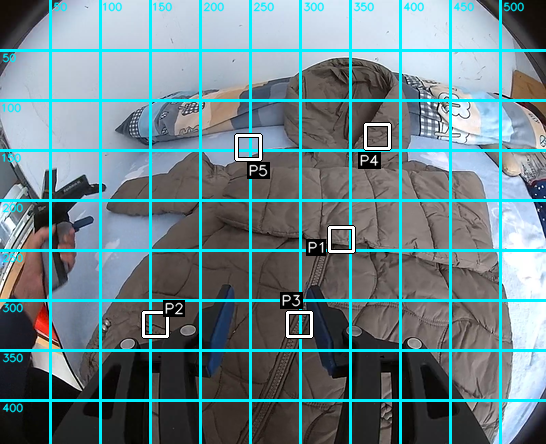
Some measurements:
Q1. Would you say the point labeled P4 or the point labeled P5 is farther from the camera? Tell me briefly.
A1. The point labeled P5 is the more distant one.

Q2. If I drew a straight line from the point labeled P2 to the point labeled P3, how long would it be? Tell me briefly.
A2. 157 millimetres

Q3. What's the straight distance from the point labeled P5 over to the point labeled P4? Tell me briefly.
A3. Estimated: 331 millimetres.

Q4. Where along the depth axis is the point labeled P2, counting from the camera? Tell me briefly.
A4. Depth: 196 millimetres.

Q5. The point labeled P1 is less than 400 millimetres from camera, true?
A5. Yes.

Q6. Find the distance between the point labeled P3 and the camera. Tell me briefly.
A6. About 175 millimetres from the camera.

